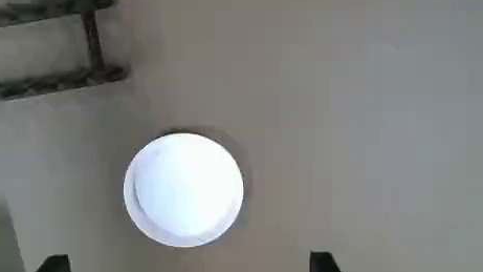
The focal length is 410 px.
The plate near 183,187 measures 190 mm across.
